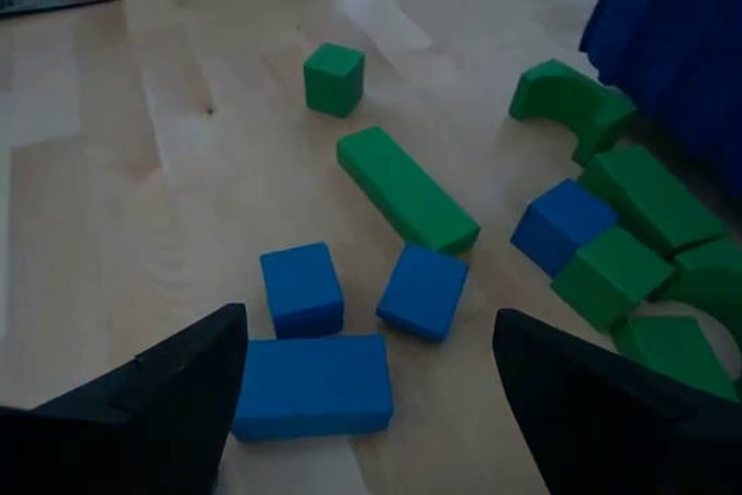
Operator: Switching this landscape shot to portrait by rotating it 90 degrees to the right, is the blue rectangular block @ (316, 385) below or above the small green block @ (613, 274)? Answer in JSON.
Robot: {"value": "above"}
Operator: Tap the small green block @ (613, 274) on its side nearest the blue rectangular block @ (316, 385). Does it scoot left or right as the camera sees it? Answer in JSON.
Robot: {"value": "right"}
